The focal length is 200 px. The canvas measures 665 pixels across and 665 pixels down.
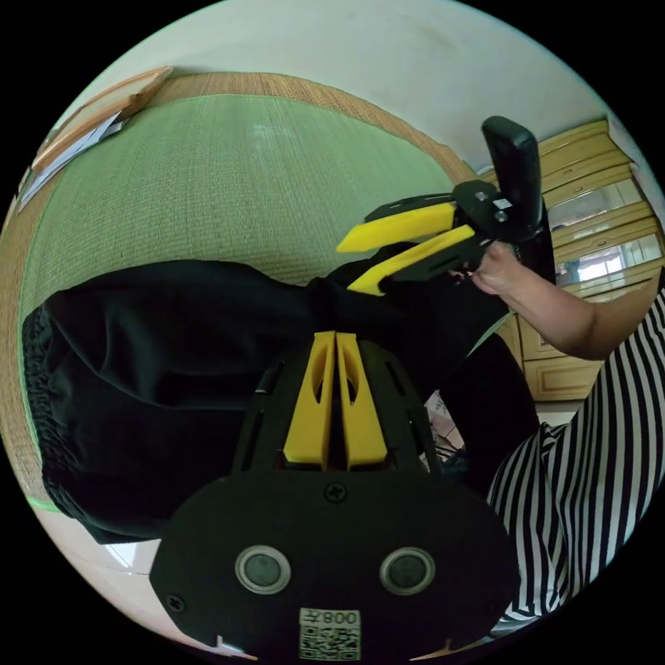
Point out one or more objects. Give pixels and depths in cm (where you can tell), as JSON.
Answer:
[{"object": "black pants", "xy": [155, 364]}, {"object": "green woven mat", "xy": [240, 178], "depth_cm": 21.6}]

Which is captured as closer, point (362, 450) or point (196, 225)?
point (362, 450)

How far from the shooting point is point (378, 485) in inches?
1.79

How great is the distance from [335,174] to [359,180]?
0.174 feet

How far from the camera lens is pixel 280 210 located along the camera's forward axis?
237 millimetres

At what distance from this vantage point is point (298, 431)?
68 millimetres

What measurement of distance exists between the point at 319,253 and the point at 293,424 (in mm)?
229

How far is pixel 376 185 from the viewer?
34.2 cm

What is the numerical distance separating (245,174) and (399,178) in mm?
367

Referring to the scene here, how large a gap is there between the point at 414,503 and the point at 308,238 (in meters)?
0.276

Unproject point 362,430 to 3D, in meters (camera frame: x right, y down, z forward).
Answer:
(0.011, 0.036, 0.068)

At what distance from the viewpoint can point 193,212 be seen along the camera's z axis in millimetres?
183

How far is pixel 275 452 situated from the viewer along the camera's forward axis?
2.38 inches

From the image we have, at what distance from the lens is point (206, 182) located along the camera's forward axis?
0.633 ft

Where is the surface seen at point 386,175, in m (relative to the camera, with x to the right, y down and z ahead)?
(0.121, -0.364, 0.371)

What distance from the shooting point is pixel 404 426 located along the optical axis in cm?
6.8

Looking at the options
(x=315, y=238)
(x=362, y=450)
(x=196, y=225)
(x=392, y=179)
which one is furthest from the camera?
(x=392, y=179)

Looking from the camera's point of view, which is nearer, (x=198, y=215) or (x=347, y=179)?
(x=198, y=215)
